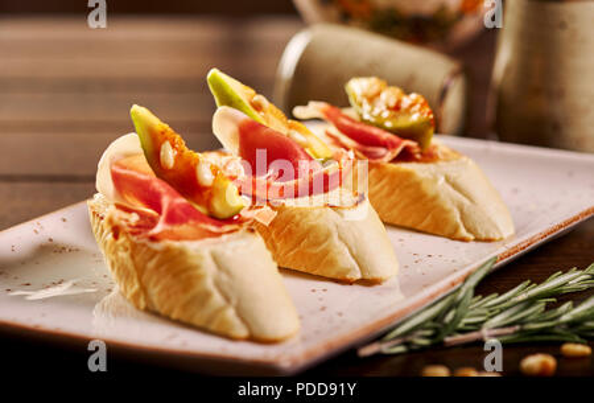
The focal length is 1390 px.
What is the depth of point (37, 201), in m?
0.587
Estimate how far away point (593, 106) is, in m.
0.617
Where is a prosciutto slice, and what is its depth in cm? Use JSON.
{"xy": [357, 134], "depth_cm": 53.7}
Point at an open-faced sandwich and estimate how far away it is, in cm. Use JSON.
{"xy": [186, 238], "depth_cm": 43.4}
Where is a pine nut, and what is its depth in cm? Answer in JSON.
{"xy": [539, 365], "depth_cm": 39.9}
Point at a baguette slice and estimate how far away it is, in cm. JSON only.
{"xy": [199, 279], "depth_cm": 42.0}
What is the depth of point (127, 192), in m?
0.458
